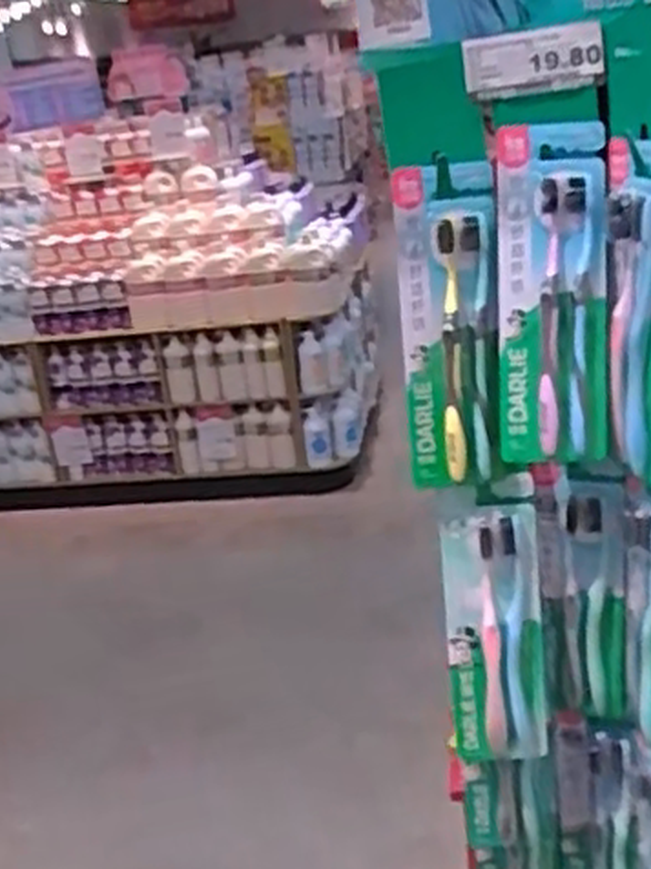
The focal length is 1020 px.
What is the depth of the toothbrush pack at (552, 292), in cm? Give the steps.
Edges: (552, 122), (556, 461)
Actual size ~ 23.4 cm
Size in pixels = sqrt((556 - 552)**2 + (461 - 122)**2) = 339 px
Depth = focal length * actual size / size in pixels = 1020 * 23.4 / 339 = 70.4 cm
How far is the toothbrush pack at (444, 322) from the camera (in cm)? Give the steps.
Edges: (438, 156), (460, 485)
Actual size ~ 23.5 cm
Size in pixels = sqrt((460 - 438)**2 + (485 - 156)**2) = 330 px
Depth = focal length * actual size / size in pixels = 1020 * 23.5 / 330 = 72.6 cm
